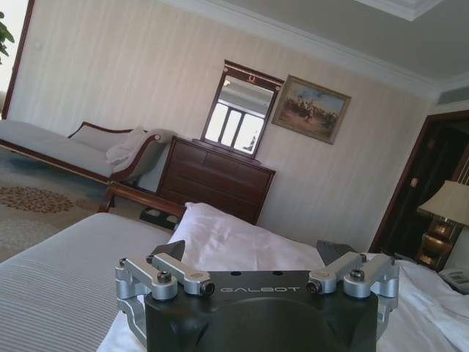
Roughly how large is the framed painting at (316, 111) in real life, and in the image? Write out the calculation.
Physical span: about 80.4 cm
Opposite edges: (279, 98), (341, 120)
Apparent span = sqrt((341 - 279)^2 + (120 - 98)^2) = 66 px
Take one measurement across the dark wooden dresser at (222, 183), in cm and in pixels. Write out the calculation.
Physical span: about 113.6 cm
Opposite edges: (165, 164), (264, 197)
Apparent span = sqrt((264 - 165)^2 + (197 - 164)^2) = 104 px
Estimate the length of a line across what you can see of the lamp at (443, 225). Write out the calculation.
Physical span: about 60.4 cm
Opposite edges: (443, 257), (444, 183)
Apparent span = sqrt((444 - 443)^2 + (257 - 183)^2) = 74 px
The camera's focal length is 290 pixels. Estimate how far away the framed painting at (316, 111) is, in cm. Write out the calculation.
Depth = focal length * physical span / apparent span = 290 * 80.4 / 66 = 353.3 cm
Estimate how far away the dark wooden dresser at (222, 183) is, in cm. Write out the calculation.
Depth = focal length * physical span / apparent span = 290 * 113.6 / 104 = 316.8 cm
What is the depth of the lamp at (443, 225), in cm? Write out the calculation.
Depth = focal length * physical span / apparent span = 290 * 60.4 / 74 = 236.7 cm
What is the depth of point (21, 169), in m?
2.97
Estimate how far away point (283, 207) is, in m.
3.65
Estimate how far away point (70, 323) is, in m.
0.77
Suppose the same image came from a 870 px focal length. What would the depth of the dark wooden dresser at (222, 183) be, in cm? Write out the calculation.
Depth = focal length * physical span / apparent span = 870 * 113.6 / 104 = 950.3 cm
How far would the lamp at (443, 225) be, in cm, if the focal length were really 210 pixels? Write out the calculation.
Depth = focal length * physical span / apparent span = 210 * 60.4 / 74 = 171.4 cm
